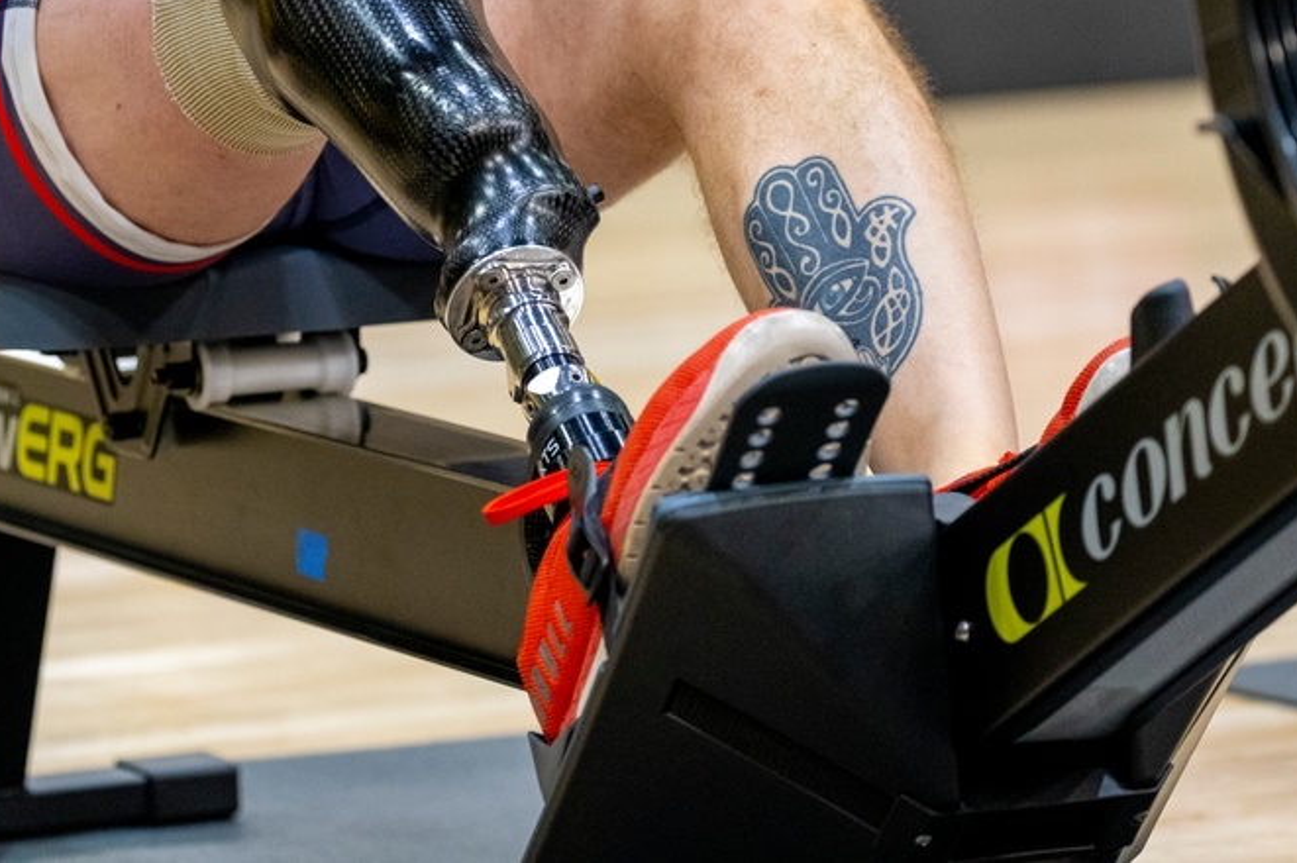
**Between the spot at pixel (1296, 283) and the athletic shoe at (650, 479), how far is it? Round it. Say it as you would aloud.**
Thirty-two centimetres

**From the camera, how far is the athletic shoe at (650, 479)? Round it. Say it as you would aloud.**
One hundred ninety-one centimetres

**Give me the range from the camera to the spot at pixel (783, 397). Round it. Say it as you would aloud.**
One hundred eighty-seven centimetres

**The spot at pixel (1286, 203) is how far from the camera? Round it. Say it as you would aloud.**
One hundred seventy-five centimetres

